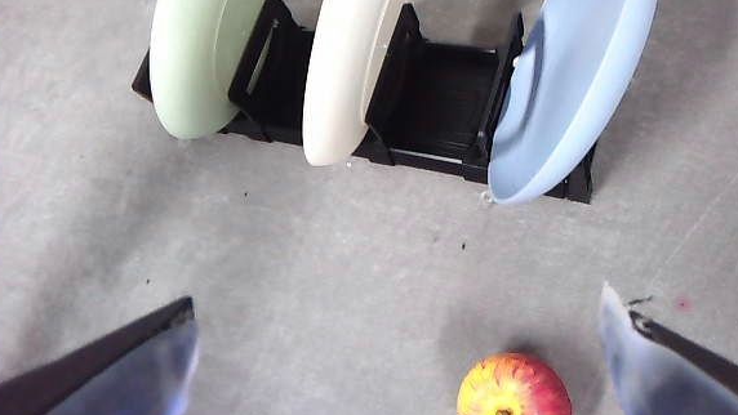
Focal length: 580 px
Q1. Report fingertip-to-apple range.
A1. 50 mm

